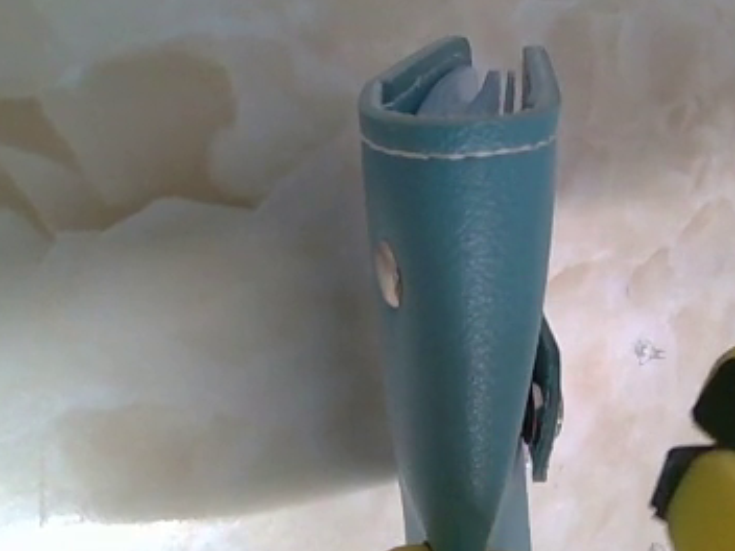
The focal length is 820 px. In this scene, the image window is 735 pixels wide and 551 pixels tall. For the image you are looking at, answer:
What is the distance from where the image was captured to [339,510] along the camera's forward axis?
0.171 meters

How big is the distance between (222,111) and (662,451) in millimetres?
178

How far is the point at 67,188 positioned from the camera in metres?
0.129

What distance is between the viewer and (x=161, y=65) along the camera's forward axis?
0.134 meters

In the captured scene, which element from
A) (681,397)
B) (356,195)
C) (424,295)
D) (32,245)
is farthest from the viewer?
(681,397)

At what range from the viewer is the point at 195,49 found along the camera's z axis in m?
0.137

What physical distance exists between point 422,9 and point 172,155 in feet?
0.196

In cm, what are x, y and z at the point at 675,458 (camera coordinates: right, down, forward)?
(4.2, 2.5, 10.8)

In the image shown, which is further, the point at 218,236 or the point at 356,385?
the point at 356,385

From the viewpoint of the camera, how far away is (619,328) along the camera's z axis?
0.729 ft

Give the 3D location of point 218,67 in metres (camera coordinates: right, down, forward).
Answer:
(-0.024, -0.034, 0.140)

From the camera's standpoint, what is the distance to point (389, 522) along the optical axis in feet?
0.593

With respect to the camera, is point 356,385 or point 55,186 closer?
point 55,186

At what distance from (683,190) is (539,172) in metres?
0.173

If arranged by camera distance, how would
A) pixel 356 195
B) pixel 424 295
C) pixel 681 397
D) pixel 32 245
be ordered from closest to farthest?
pixel 424 295 < pixel 32 245 < pixel 356 195 < pixel 681 397

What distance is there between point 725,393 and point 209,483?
0.091 meters

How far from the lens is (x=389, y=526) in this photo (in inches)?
7.13

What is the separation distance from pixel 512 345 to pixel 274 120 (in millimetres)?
82

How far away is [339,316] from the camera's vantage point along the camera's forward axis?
163mm

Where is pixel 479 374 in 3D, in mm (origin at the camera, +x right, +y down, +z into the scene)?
(11, 10, 79)

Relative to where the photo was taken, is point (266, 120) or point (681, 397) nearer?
point (266, 120)

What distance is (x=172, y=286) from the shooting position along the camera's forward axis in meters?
0.141
